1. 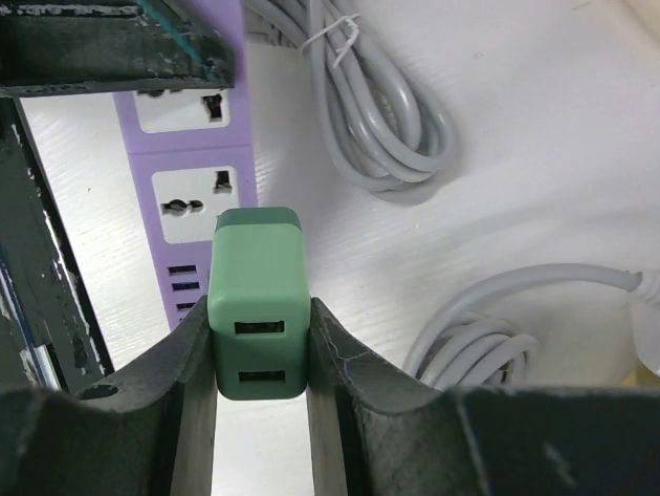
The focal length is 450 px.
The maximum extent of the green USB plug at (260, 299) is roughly 5.5 cm.
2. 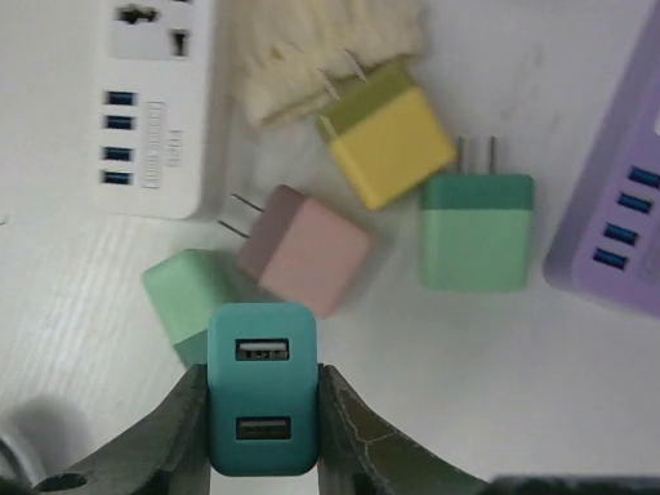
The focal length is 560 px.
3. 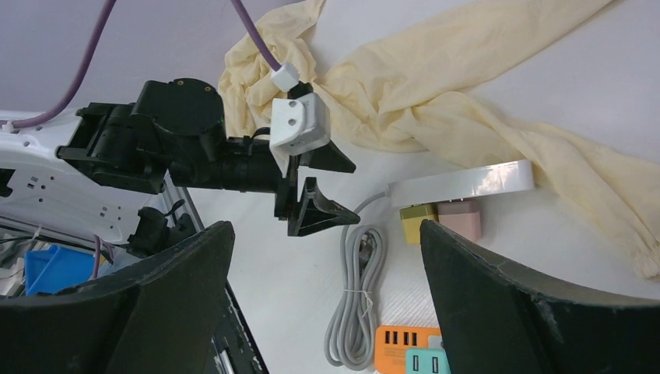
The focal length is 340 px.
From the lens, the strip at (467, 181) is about 36.4 cm away.
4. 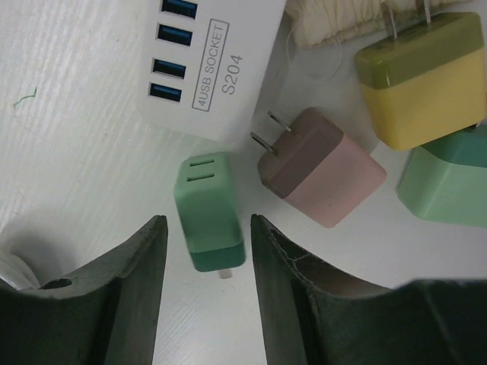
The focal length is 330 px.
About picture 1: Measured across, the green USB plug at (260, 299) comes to 2.5 cm.
